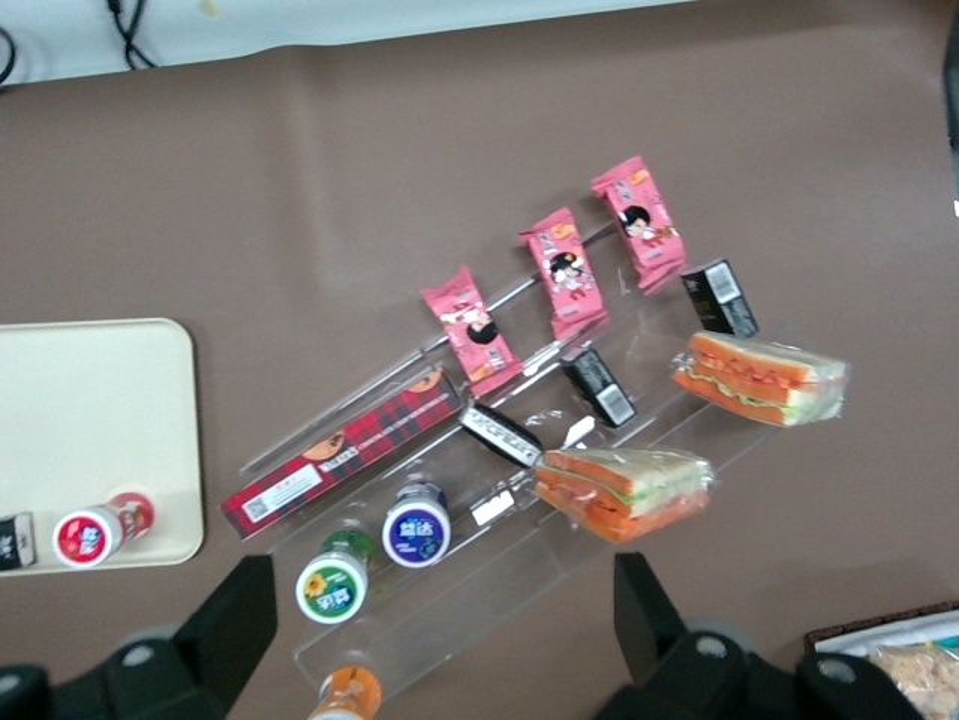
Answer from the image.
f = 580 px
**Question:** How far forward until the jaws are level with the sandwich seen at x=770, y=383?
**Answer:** 10.2 inches.

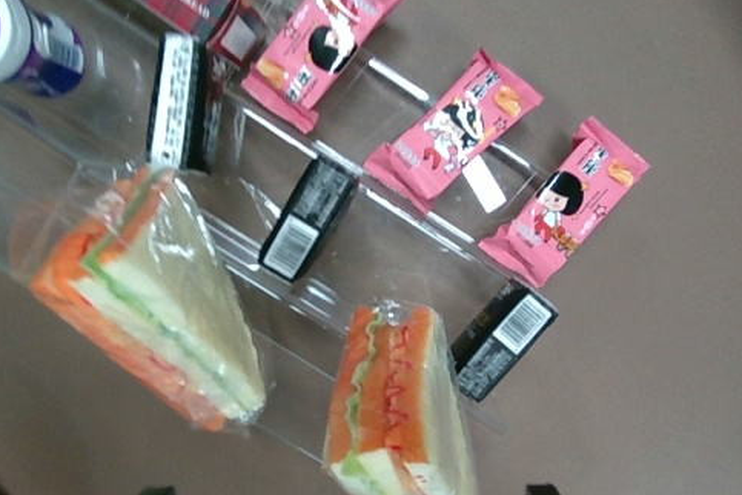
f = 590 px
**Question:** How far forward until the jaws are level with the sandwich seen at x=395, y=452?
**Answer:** 3.4 inches.

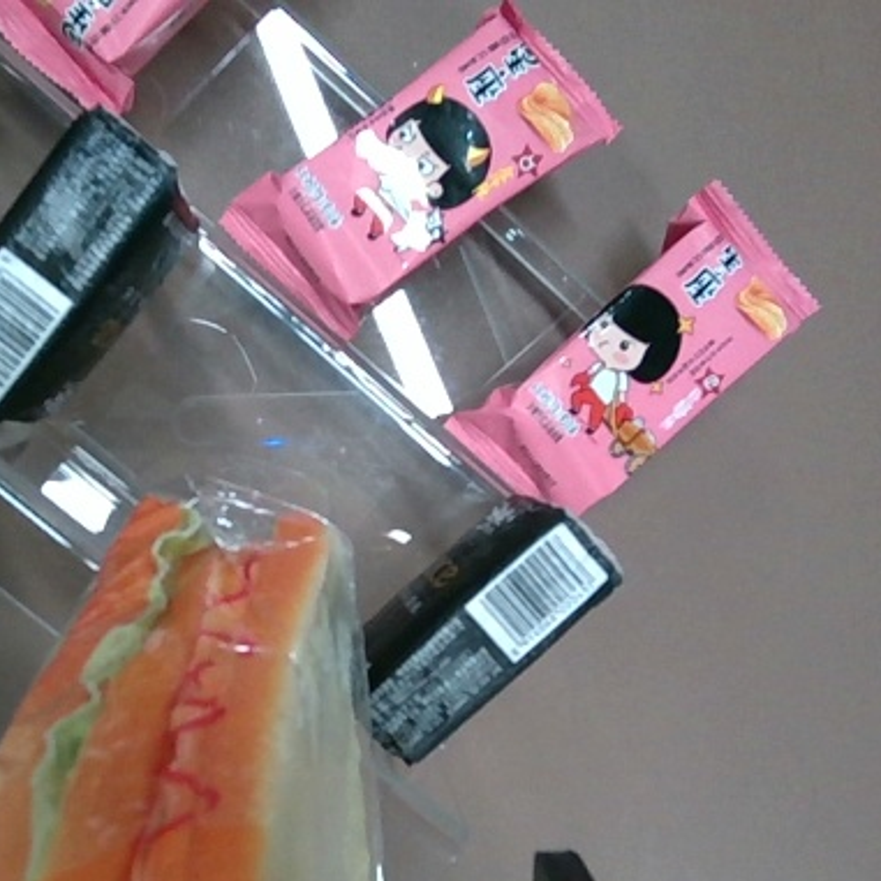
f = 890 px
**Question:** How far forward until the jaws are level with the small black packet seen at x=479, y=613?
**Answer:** 2.9 inches.

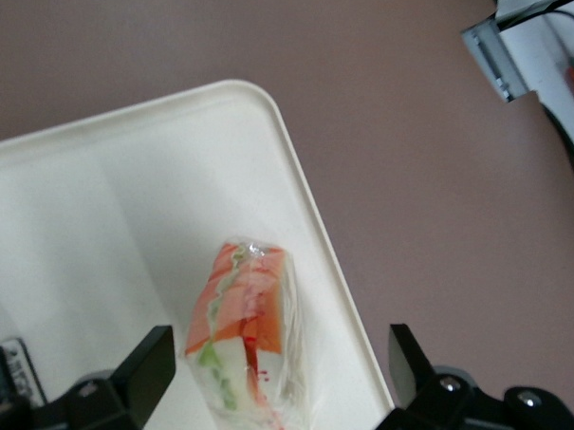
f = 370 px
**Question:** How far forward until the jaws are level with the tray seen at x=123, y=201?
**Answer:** 4.1 inches.

